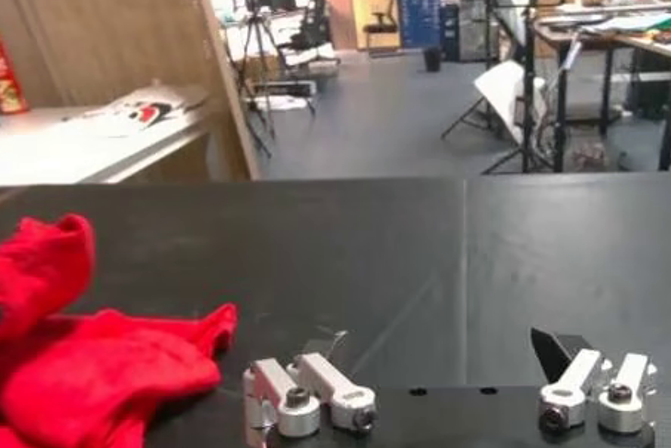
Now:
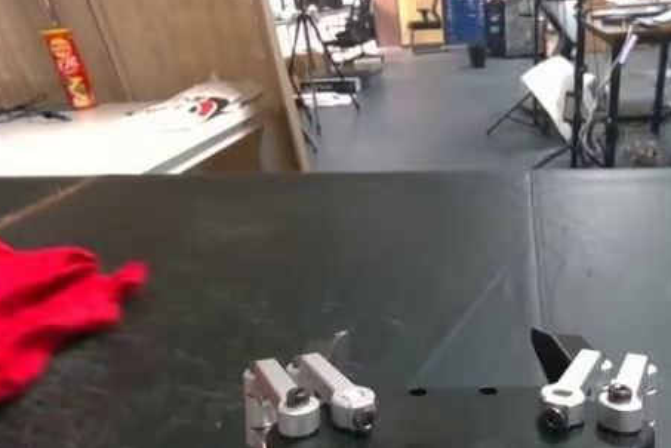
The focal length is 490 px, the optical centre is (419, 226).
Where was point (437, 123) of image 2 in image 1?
[393, 127]
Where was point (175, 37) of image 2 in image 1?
[115, 40]
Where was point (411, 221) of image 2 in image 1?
[348, 229]
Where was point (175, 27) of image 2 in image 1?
[114, 29]
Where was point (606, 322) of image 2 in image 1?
[527, 324]
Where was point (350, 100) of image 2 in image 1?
[305, 103]
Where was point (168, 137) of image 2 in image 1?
[105, 144]
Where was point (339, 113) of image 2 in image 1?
[294, 117]
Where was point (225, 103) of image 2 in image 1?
[168, 108]
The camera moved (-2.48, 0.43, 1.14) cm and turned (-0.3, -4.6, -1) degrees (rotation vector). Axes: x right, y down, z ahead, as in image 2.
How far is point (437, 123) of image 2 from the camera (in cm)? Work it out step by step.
Match in image 1: (393, 127)
Lens distortion: small
Corrected for the turn = (393, 127) rotated by (0.3, 4.6, 1) degrees = (434, 124)
Disparity in x = 434 - 437 = -3 px, too small to triangulate
Depth: about 372.4 cm
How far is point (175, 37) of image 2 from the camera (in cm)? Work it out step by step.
Match in image 1: (115, 40)
Lens distortion: small
Corrected for the turn = (115, 40) rotated by (0.3, 4.6, 1) degrees = (170, 41)
Disparity in x = 170 - 175 = -5 px, too small to triangulate
Depth: about 143.1 cm
